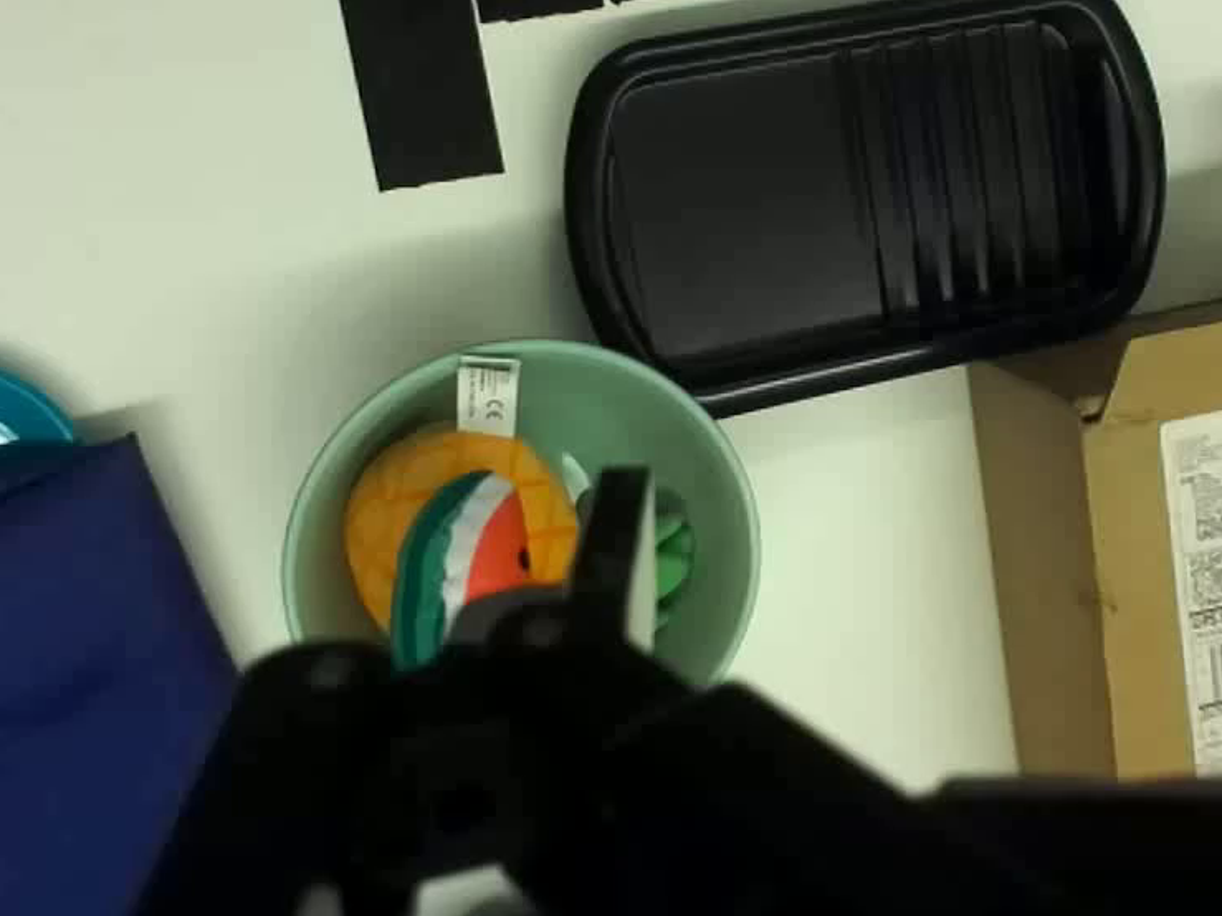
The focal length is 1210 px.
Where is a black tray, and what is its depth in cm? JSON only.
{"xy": [736, 224], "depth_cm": 50.6}
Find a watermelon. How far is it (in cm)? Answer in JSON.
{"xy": [450, 569], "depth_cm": 38.6}
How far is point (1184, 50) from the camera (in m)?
0.545
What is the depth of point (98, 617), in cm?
46.7
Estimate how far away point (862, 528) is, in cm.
54.8
